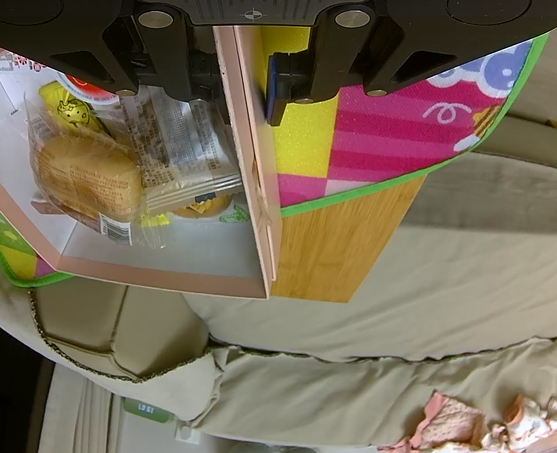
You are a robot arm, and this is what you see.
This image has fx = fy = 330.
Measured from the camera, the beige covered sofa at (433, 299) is 53 centimeters away.
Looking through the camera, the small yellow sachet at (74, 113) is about 17 centimeters away.
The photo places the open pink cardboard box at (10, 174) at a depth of 18 centimeters.
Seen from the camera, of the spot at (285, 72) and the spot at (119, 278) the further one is the spot at (119, 278).
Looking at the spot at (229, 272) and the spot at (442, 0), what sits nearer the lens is the spot at (442, 0).
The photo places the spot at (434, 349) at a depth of 77 centimeters.
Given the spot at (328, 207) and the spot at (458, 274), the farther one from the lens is the spot at (458, 274).
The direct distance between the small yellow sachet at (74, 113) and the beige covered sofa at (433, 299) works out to 57 centimeters.
